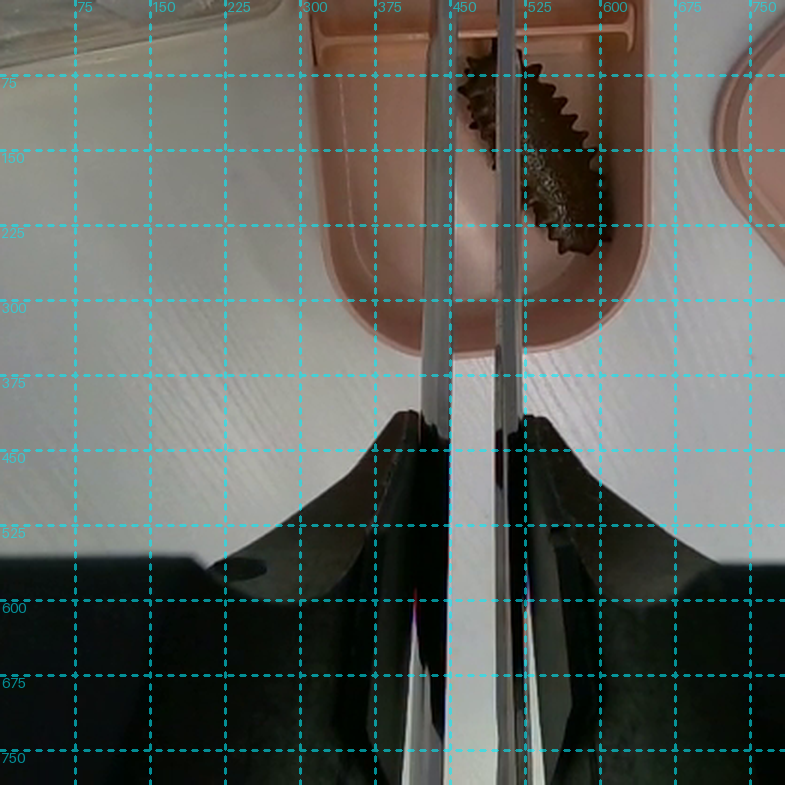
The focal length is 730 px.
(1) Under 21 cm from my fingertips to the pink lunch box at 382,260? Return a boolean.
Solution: True
